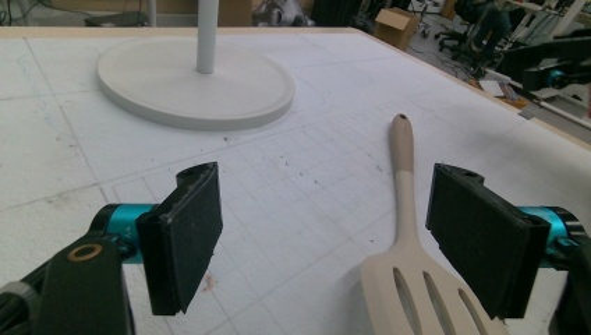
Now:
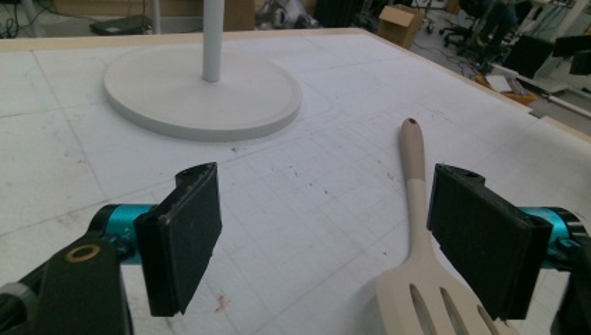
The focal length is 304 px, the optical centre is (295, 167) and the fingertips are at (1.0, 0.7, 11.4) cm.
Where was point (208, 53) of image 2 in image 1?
[202, 46]
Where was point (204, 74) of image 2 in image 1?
[198, 66]
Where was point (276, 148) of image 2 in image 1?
[268, 139]
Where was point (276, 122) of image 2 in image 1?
[269, 113]
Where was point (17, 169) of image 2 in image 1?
[7, 151]
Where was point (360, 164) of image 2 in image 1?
[350, 156]
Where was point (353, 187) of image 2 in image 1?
[342, 178]
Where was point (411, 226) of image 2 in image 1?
[398, 216]
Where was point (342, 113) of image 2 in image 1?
[334, 108]
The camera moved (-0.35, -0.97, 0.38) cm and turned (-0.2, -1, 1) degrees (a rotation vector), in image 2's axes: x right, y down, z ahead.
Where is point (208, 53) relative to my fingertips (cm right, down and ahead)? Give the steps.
Match in image 1: (202, 46)
Lens distortion: small
With the camera's turn undone = (202, 46) rotated by (0.2, 1, -1) degrees = (206, 47)
Disparity in y = 47 - 53 = -6 px, too small to triangulate
Depth by eye ≈ 31.4 cm
Right of the camera = (x - centre x) × depth / focal length = (208 - 295) × 31.4 / 304 = -9.0 cm
Down from the camera = (y - centre y) × depth / focal length = (53 - 167) × 31.4 / 304 = -11.8 cm
From the fingertips = (right, down, depth) - fingertips = (-9.0, -11.8, 31.4) - (1.0, 0.7, 11.4) = (-10.0, -12.5, 20.0) cm
Between the fingers? no
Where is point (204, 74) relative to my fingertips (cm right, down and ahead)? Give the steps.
Match in image 1: (198, 66)
Lens distortion: small
With the camera's turn undone = (198, 66) rotated by (0.2, 1, -1) degrees = (202, 67)
Disparity in y = 67 - 74 = -7 px, too small to triangulate
Depth by eye ≈ 33.0 cm
Right of the camera = (x - centre x) × depth / focal length = (204 - 295) × 33.0 / 304 = -9.9 cm
Down from the camera = (y - centre y) × depth / focal length = (74 - 167) × 33.0 / 304 = -10.1 cm
From the fingertips = (right, down, depth) - fingertips = (-9.9, -10.1, 33.0) - (1.0, 0.7, 11.4) = (-10.9, -10.8, 21.6) cm
Between the fingers? no
